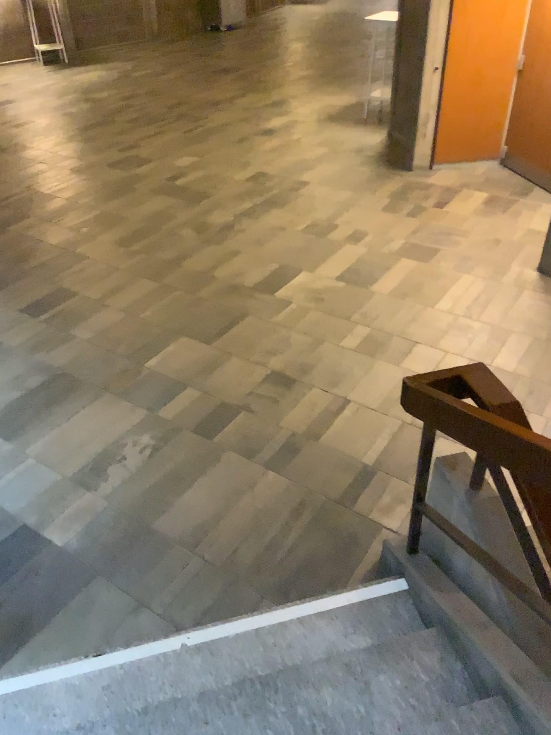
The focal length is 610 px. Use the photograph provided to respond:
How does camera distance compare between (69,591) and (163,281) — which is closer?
(69,591)

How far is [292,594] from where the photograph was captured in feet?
8.34

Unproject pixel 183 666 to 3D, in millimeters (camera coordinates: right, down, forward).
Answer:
(-324, 1094, 2176)

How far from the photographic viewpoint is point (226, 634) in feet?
7.54

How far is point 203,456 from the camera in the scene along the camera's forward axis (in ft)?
10.6

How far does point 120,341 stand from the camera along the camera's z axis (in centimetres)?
411

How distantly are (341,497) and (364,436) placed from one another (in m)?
0.44

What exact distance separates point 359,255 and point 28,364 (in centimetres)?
264

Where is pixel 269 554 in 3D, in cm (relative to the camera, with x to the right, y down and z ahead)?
(-2, 87, 273)

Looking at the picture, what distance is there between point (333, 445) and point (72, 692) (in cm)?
169

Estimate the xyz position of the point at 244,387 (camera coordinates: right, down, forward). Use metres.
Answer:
(-0.18, 0.17, 3.68)

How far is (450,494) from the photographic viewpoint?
2.37 meters

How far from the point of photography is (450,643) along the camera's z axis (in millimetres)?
2072

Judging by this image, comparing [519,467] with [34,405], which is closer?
[519,467]

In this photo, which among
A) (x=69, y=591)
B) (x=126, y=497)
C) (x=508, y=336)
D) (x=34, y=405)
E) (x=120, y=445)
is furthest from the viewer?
(x=508, y=336)

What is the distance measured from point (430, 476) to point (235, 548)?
0.95 metres

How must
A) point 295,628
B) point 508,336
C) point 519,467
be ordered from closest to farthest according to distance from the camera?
1. point 519,467
2. point 295,628
3. point 508,336

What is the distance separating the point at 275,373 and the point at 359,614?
174 cm

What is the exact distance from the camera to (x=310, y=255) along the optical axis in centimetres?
497

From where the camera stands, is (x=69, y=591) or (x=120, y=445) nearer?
(x=69, y=591)

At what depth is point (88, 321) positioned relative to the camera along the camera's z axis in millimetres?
4316

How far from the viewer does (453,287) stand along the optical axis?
15.0 ft

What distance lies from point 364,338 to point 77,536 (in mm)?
2172
